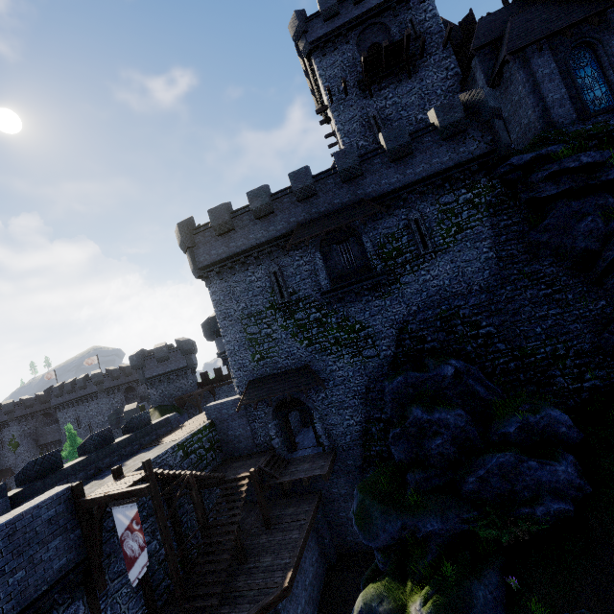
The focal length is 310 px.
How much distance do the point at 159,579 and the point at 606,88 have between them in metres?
32.9

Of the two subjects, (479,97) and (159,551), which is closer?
(159,551)

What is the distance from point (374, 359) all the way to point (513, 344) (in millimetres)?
7415

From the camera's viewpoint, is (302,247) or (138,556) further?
(302,247)

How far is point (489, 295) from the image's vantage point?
17.1 m

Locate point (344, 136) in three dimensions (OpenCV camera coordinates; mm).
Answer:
(3078, -13833, 24938)

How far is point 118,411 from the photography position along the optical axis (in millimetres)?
36594

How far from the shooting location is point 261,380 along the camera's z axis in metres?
20.6

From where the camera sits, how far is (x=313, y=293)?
1984 centimetres

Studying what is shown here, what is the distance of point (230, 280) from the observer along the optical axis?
2130cm

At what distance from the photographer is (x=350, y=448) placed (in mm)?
19219

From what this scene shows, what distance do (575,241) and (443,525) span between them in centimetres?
1472

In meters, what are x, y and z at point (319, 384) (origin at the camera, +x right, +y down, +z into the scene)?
(0.80, 4.74, 18.86)

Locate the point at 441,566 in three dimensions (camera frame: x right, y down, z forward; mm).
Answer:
(5327, 10256, 12133)

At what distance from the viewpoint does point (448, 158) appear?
688 inches

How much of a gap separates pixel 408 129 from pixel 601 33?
35.4ft

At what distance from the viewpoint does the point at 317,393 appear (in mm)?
19766

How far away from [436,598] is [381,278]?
46.5ft

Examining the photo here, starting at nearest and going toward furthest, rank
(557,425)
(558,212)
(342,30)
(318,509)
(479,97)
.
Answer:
(557,425)
(558,212)
(479,97)
(318,509)
(342,30)

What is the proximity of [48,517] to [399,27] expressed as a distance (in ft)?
118

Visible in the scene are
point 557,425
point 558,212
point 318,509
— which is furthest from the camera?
point 318,509

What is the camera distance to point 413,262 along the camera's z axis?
1831 cm

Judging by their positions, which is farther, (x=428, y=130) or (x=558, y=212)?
(x=428, y=130)
